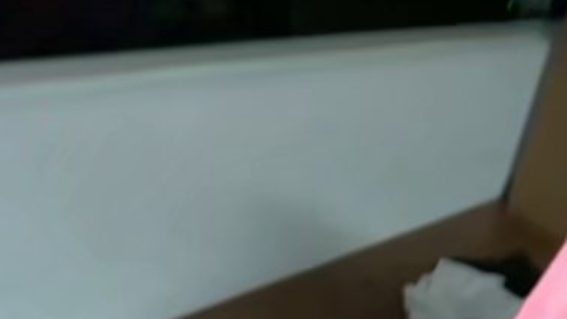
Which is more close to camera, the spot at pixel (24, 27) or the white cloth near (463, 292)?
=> Going with the spot at pixel (24, 27).
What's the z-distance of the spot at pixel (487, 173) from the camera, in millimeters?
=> I'd say 1038 mm.
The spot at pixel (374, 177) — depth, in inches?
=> Depth: 33.3 in.
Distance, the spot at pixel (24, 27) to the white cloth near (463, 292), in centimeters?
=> That's roughly 68.3 cm.
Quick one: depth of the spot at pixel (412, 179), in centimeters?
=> It's about 90.4 cm away.
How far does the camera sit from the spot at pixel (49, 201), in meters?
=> Estimated at 0.563 m.
